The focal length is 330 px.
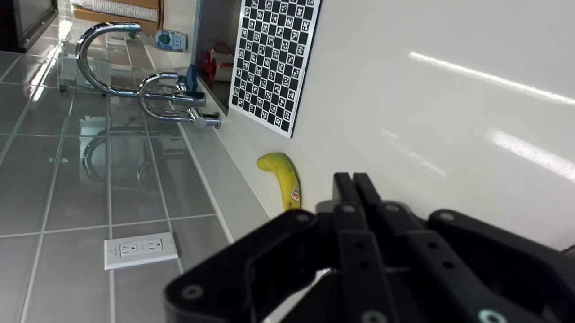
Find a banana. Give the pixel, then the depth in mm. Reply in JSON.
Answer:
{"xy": [283, 177], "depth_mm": 617}

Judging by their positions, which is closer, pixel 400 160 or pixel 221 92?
pixel 400 160

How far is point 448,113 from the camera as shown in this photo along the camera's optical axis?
346 millimetres

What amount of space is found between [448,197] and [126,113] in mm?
1112

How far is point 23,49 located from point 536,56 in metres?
1.91

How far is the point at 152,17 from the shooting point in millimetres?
2305

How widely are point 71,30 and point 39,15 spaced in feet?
0.90

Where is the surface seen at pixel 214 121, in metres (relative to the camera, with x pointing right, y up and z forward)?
(-0.236, 0.130, 1.030)

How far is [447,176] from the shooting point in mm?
350

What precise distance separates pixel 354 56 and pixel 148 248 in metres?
0.48

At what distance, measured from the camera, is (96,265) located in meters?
0.55

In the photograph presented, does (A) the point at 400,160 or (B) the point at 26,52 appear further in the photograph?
(B) the point at 26,52

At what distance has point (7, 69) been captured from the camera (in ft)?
4.11

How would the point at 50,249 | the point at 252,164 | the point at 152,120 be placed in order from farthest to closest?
the point at 152,120
the point at 252,164
the point at 50,249

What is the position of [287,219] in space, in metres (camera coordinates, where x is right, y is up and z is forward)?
(-0.001, -0.020, 0.118)

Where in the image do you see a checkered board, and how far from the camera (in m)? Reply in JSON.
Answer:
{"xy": [275, 63], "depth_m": 0.635}

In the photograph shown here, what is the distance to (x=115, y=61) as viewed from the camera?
1.73 meters

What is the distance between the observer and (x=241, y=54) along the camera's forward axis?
703mm

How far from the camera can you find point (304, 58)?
582 millimetres
